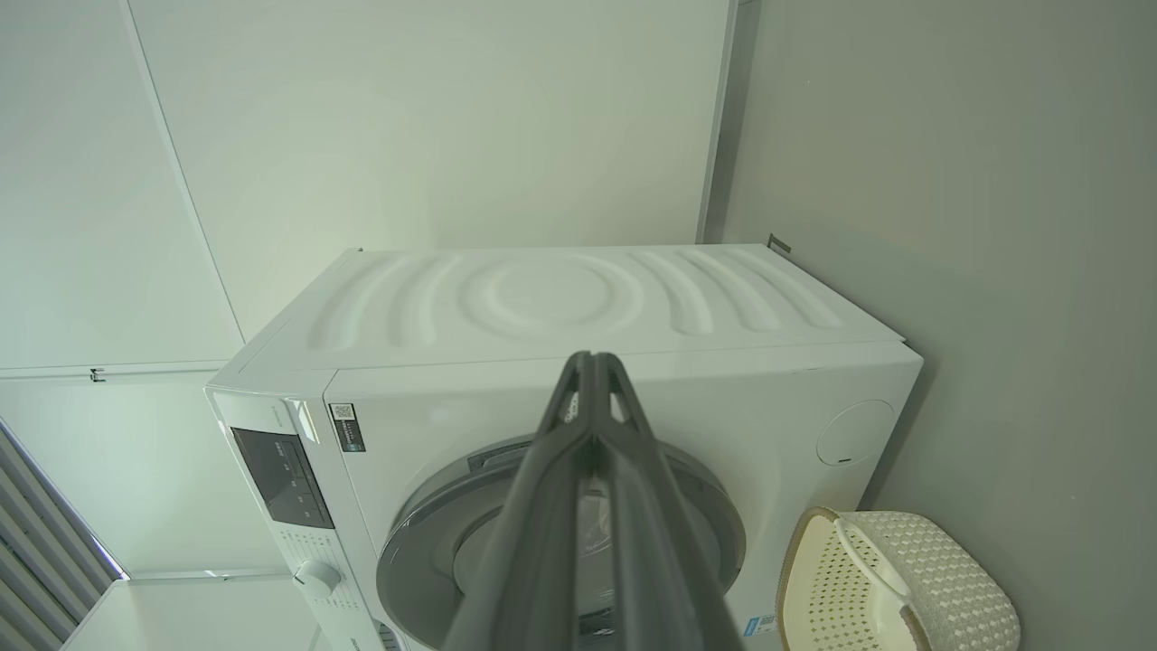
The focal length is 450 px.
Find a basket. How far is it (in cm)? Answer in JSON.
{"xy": [886, 589], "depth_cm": 40.8}
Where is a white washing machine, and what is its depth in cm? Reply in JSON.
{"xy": [380, 399], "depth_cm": 41.0}
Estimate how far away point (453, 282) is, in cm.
62.0
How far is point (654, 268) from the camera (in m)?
0.706
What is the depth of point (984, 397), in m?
0.429
